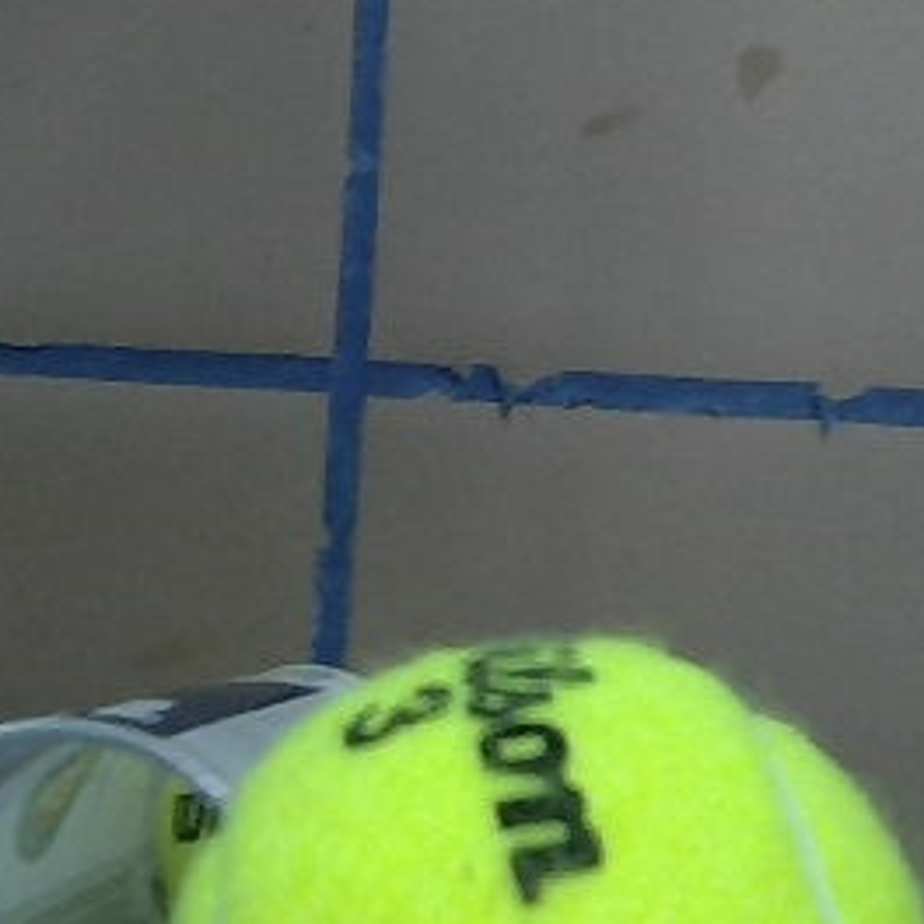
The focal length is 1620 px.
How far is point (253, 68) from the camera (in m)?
0.470
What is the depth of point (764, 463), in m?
0.424
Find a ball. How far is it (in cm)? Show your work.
Location: (530, 880)
Endpoints: (187, 880), (915, 880)
Apparent size = 915 − 187 = 728 px
Actual size ≈ 6.5 cm
Distance from the camera = focal length × actual size ÷ apparent size = 1620 × 6.5 ÷ 728 = 14.5 cm
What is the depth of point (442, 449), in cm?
43.9
